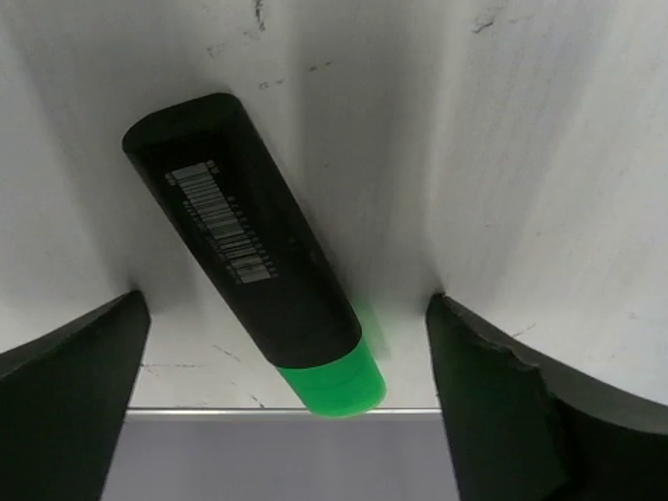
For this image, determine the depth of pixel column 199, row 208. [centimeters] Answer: 10.5cm.
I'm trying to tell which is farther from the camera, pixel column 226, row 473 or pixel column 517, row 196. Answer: Pixel column 226, row 473.
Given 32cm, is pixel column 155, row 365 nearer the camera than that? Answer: Yes.
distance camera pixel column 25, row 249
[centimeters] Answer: 13.2cm.
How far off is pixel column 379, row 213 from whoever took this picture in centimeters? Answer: 12.4cm.
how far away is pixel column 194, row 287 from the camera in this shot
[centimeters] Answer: 14.4cm.
